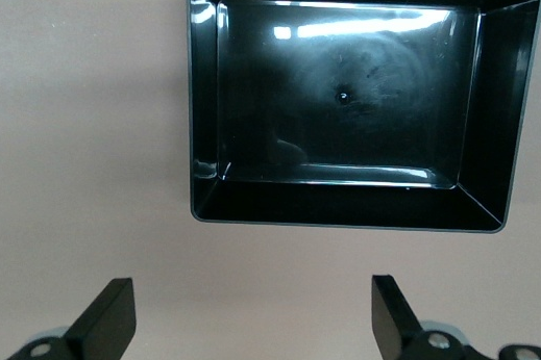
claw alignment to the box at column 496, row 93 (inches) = 9.7 right, then 3.0 up
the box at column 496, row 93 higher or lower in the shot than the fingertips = higher
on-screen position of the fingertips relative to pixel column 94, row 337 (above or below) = above
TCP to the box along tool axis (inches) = 10.8
